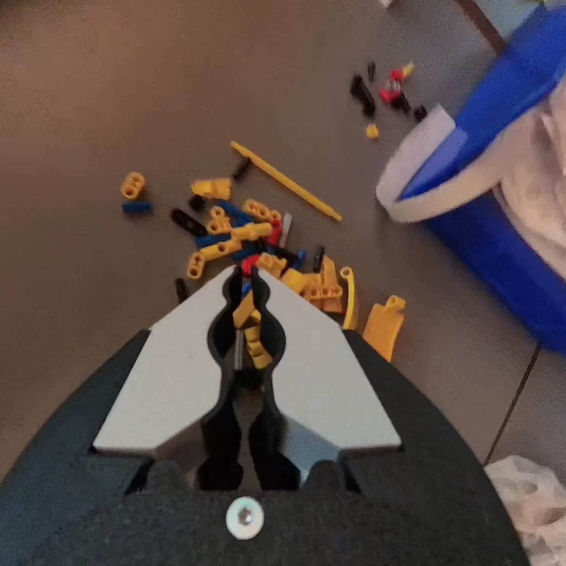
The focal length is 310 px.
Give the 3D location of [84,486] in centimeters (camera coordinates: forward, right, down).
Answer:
(5.1, -3.7, 3.8)

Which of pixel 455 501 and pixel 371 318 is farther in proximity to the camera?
pixel 371 318

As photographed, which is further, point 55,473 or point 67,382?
point 67,382

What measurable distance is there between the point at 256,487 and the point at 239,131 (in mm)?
218

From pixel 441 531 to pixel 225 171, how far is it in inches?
7.62

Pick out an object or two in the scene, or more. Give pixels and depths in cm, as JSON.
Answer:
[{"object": "long yellow rod", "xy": [285, 180], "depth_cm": 20.7}, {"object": "blue bag", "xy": [522, 192], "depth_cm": 22.0}, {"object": "grey table", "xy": [40, 172], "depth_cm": 15.4}]

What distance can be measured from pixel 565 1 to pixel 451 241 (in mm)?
189

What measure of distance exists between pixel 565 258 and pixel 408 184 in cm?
11.2

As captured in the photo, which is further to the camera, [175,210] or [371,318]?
[371,318]

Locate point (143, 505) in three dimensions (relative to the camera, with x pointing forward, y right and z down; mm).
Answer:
(46, -23, 36)

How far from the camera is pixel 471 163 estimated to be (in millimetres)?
189

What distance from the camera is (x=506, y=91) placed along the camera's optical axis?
0.210m

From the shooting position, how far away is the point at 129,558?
40mm

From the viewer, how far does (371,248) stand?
23.3 centimetres

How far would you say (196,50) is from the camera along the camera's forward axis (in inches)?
8.02

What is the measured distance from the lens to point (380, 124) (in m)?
0.256

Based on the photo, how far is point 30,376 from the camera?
13.6 centimetres

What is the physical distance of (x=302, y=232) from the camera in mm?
212
